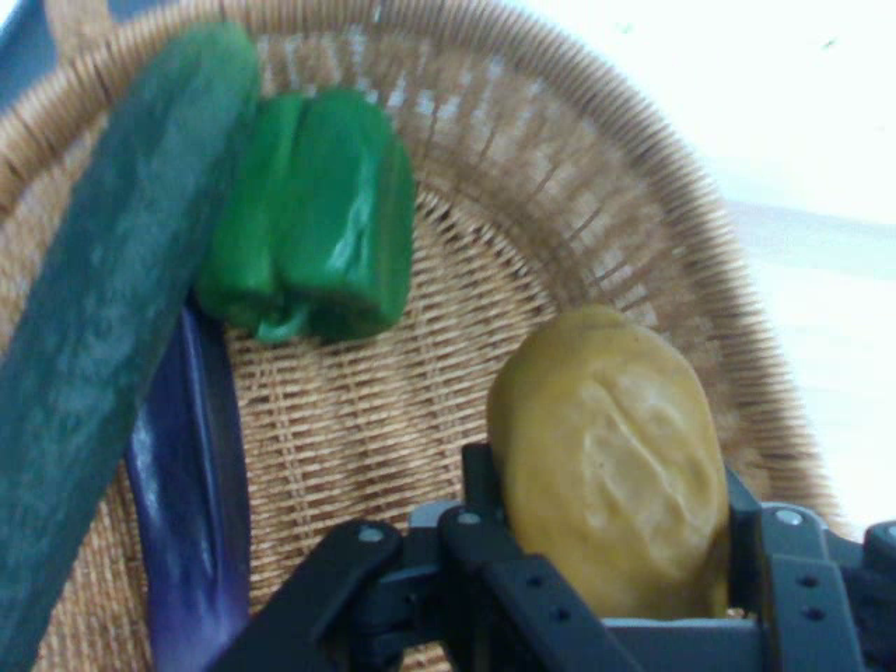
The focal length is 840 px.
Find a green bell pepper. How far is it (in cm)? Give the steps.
Position in the image: (310, 212)
Edges: (300, 338), (315, 95)
Span in pixels = sqrt((315 - 300)^2 + (338 - 95)^2) = 243 px
True span: about 8.6 cm
Distance = focal length * true span / span in pixels = 840 * 8.6 / 243 = 29.7 cm
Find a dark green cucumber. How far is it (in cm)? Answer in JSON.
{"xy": [105, 324], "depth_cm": 23.5}
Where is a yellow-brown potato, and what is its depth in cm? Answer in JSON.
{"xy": [612, 454], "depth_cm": 14.5}
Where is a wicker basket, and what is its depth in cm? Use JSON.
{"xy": [616, 212], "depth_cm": 29.6}
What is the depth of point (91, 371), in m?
0.233
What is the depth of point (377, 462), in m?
0.312
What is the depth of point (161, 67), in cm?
25.5
